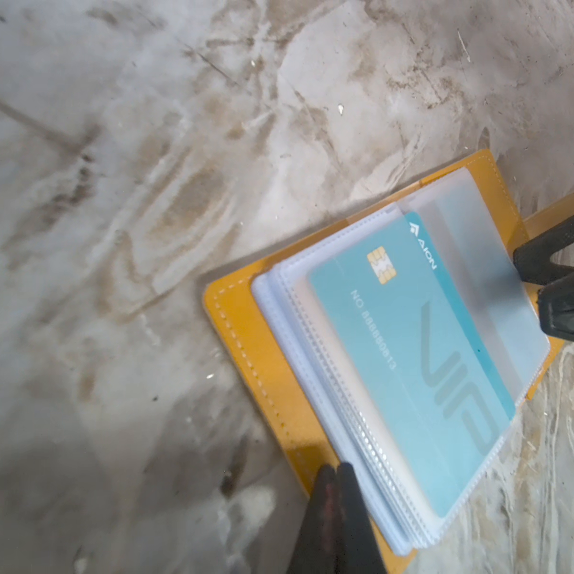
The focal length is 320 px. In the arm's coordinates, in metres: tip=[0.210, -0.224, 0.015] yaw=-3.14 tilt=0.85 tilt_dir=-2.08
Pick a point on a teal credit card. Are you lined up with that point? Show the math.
Teal credit card: at (383, 288)
Where the gripper would land if it went straight down: (319, 483)
Gap right in the image: about 0.016 m
Gap up in the image: about 0.057 m
Image right, in the arm's axes = (cos(yaw), sin(yaw)) = (cos(-3.14), sin(-3.14)) = (-1.000, -0.002)
Image up, in the arm's axes = (-sin(yaw), cos(yaw)) = (0.002, -1.000)
Move = gap right * image right + gap up * image up = 0.016 * (-1.000, -0.002) + 0.057 * (0.002, -1.000) = (-0.016, -0.057) m
Target = tip + move = (0.210, -0.224) + (-0.016, -0.057) = (0.194, -0.281) m
Distance to move = sqrt((-0.016)^2 + (-0.057)^2) = 0.059 m
Lined up (within 0.02 m)? 0.059 >= 0.02, so no
